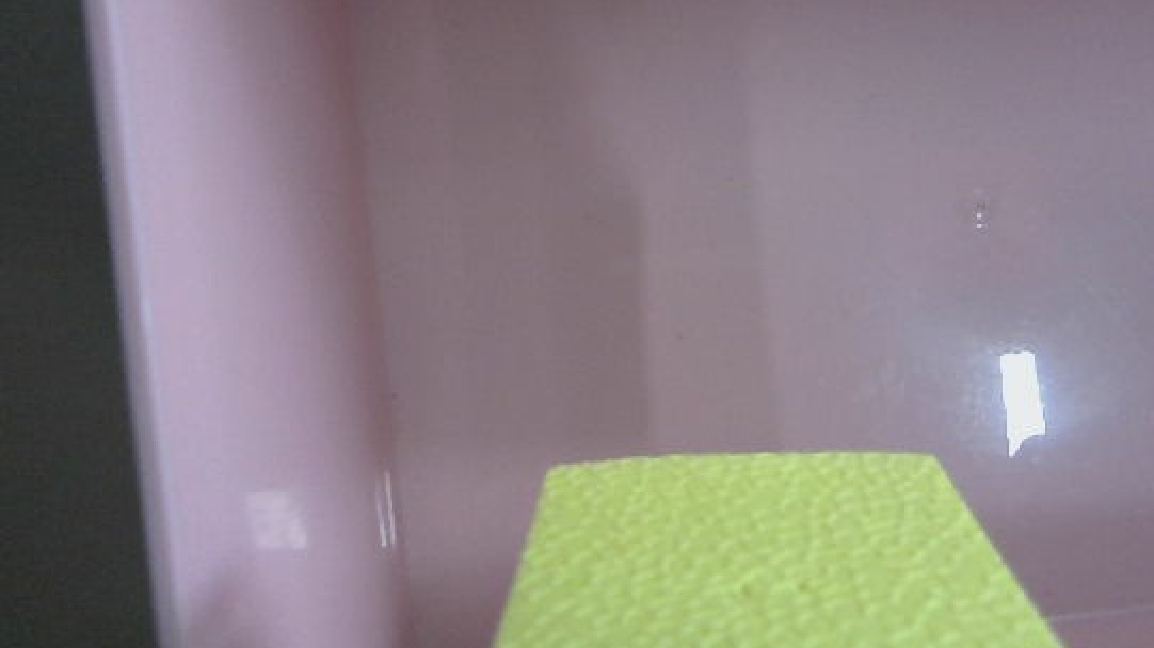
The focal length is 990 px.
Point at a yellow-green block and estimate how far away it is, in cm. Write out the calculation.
Location: (826, 574)
Opposite edges: (519, 574), (1012, 574)
Span in pixels = 1012 - 519 = 493 px
Actual span: about 5.1 cm
Depth = focal length * actual span / span in pixels = 990 * 5.1 / 493 = 10.2 cm
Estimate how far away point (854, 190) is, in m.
0.251
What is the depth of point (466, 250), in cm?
24.6
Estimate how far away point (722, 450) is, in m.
0.252
